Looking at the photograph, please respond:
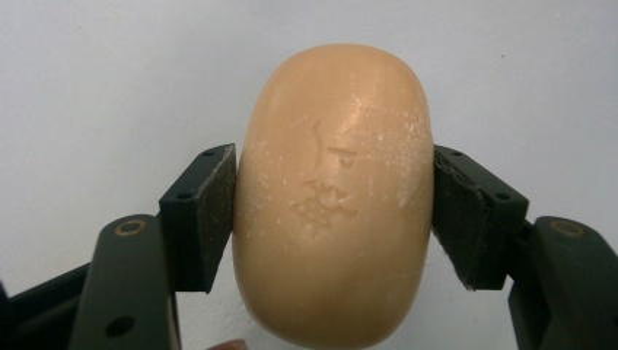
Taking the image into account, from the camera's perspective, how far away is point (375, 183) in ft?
0.266

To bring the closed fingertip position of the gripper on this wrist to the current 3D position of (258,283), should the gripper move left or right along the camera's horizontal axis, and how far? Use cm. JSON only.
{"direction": "left", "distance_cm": 1.8}

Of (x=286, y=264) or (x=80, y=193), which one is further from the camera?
(x=80, y=193)

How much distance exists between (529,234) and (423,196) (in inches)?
1.03

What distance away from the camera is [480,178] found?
0.266 feet

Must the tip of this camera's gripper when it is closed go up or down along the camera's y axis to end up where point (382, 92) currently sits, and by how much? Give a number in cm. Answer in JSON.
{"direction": "up", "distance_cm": 1.9}

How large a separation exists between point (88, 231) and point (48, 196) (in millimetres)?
32

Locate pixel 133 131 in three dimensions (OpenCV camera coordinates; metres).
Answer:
(-0.100, -0.025, 0.178)

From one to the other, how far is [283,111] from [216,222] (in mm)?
36

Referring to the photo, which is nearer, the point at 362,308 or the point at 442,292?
the point at 362,308

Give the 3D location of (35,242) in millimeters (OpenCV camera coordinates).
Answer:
(-149, 37, 170)

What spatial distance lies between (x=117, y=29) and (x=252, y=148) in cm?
16.2

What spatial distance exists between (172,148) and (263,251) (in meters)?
0.116

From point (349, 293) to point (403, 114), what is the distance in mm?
51

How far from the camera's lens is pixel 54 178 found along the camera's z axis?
176 mm

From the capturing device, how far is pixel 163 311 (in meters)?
0.051

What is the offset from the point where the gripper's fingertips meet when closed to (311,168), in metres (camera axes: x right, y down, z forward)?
(-0.004, 0.003, -0.026)

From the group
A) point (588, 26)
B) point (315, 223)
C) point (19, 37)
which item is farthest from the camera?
point (19, 37)

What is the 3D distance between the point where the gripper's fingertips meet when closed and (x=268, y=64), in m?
0.097

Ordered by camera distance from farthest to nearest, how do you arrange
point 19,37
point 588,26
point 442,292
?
point 19,37
point 588,26
point 442,292

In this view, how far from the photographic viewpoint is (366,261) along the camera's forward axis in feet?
0.261

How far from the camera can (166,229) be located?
0.073 meters

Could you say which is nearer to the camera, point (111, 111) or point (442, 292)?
point (442, 292)

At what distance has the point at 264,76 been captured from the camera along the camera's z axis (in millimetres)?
179

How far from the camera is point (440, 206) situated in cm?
9.3

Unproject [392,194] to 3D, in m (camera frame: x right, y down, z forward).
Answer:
(0.022, 0.005, 0.082)

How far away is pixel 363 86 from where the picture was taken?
0.290ft
